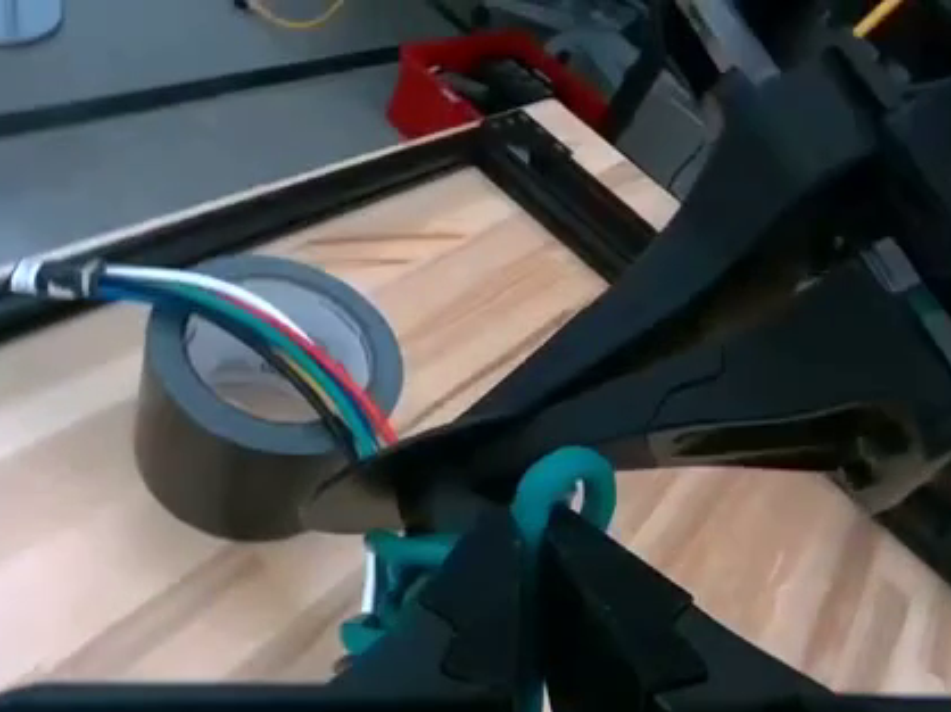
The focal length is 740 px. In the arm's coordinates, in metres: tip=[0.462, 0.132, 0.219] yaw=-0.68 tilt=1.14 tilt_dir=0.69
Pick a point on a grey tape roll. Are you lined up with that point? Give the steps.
Grey tape roll: pixel (242, 421)
Spot straight below the gripper: below the picture
Error right in the picture ≈ -0.035 m
Error up in the picture ≈ 0.125 m
Picture right, in the arm's axes = (cos(yaw), sin(yaw)) = (cos(-0.68), sin(-0.68)) = (0.778, -0.629)
Picture up, in the arm's axes = (-sin(yaw), cos(yaw)) = (0.629, 0.778)
Move = error right * picture right + error up * picture up = -0.035 * (0.778, -0.629) + 0.125 * (0.629, 0.778) = (0.051, 0.119) m
Target = tip + move = (0.462, 0.132) + (0.051, 0.119) = (0.513, 0.251) m
Distance to move = sqrt(0.051^2 + 0.119^2) = 0.129 m
Lined up (within 0.02 m)? 0.129 >= 0.02, so no
